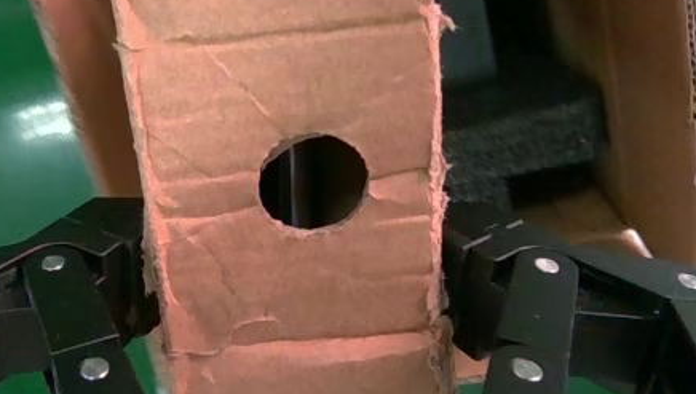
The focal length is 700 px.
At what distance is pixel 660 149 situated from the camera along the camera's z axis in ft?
1.412

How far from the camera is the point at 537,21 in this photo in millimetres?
562

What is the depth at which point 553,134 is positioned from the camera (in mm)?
477

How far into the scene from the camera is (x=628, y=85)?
0.446 m

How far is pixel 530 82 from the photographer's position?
52.0 cm

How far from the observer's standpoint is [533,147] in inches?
18.89

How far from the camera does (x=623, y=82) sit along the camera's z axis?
0.450 metres

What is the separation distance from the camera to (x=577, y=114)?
47.3 centimetres

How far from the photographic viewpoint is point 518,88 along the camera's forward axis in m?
0.513
